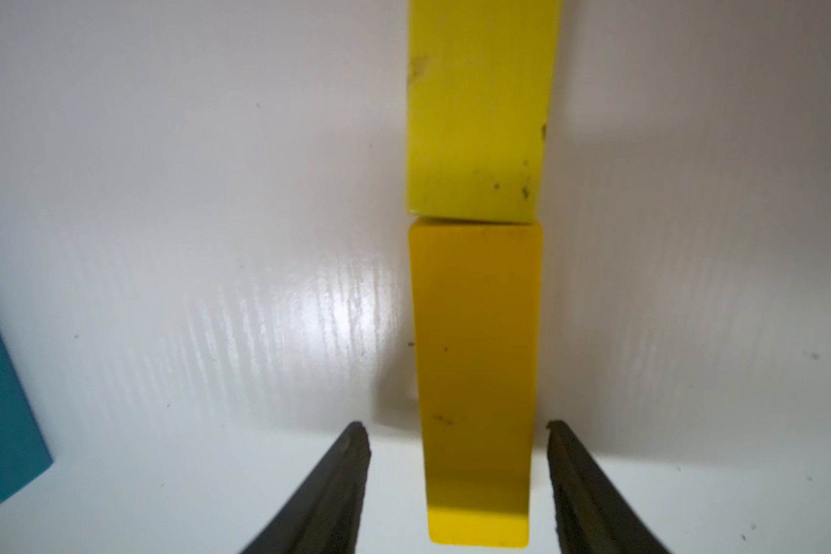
Q1. For the fingers to point straight at the paler yellow bar near (481, 97), how much horizontal and vertical travel is needed (inches)? Use signs: + is right and down.
A1. (0.2, -3.4)

Q2. What depth would a depth sensor at the camera report for the darker yellow bar near (475, 354) (inches)?
A2. 3.2

Q3. How far is the darker yellow bar near (475, 354) from the tool's pointing line, up or down, in the wrist camera image (inches)? Count down as positive.
A3. -1.2

